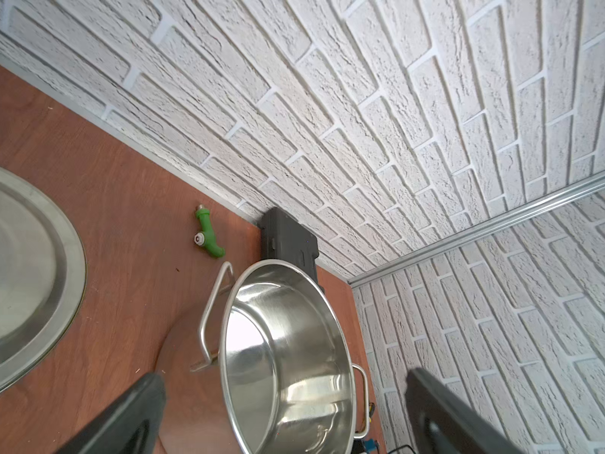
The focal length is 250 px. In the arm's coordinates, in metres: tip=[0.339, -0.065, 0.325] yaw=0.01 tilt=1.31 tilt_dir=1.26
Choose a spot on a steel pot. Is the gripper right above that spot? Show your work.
Steel pot: pixel (266, 396)
Where the gripper would land: (45, 430)
Gap right in the picture ~ 0.301 m
Gap up in the picture ~ 0.062 m
Picture right, in the arm's axes = (cos(yaw), sin(yaw)) = (cos(0.01), sin(0.01)) = (1.000, 0.010)
Picture up, in the arm's axes = (-sin(yaw), cos(yaw)) = (-0.010, 1.000)
Move = gap right * picture right + gap up * picture up = 0.301 * (1.000, 0.010) + 0.062 * (-0.010, 1.000) = (0.300, 0.065) m
Goal = tip + move = (0.339, -0.065) + (0.300, 0.065) = (0.639, 0.000) m
Length of the move = sqrt(0.300**2 + 0.065**2) = 0.307 m
Lined up (within 0.02 m)? 0.307 >= 0.02, so no
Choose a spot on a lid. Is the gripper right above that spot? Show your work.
Lid: pixel (6, 249)
Where the gripper would land: (45, 430)
Gap right in the picture ~ -0.110 m
Gap up in the picture ~ 0.145 m
Picture right, in the arm's axes = (cos(yaw), sin(yaw)) = (cos(0.01), sin(0.01)) = (1.000, 0.010)
Picture up, in the arm's axes = (-sin(yaw), cos(yaw)) = (-0.010, 1.000)
Move = gap right * picture right + gap up * picture up = -0.110 * (1.000, 0.010) + 0.145 * (-0.010, 1.000) = (-0.111, 0.144) m
Goal = tip + move = (0.339, -0.065) + (-0.111, 0.144) = (0.228, 0.079) m
Length of the move = sqrt((-0.111)**2 + 0.144**2) = 0.182 m
Lined up (within 0.02 m)? 0.182 >= 0.02, so no
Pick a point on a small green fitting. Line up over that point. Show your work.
Small green fitting: pixel (205, 238)
Where the gripper would land: (45, 430)
Gap right in the picture ~ 0.106 m
Gap up in the picture ~ 0.278 m
Picture right, in the arm's axes = (cos(yaw), sin(yaw)) = (cos(0.01), sin(0.01)) = (1.000, 0.010)
Picture up, in the arm's axes = (-sin(yaw), cos(yaw)) = (-0.010, 1.000)
Move = gap right * picture right + gap up * picture up = 0.106 * (1.000, 0.010) + 0.278 * (-0.010, 1.000) = (0.103, 0.279) m
Goal = tip + move = (0.339, -0.065) + (0.103, 0.279) = (0.442, 0.214) m
Length of the move = sqrt(0.103**2 + 0.279**2) = 0.297 m
Lined up to begin with (within 0.02 m)? 0.297 >= 0.02, so no
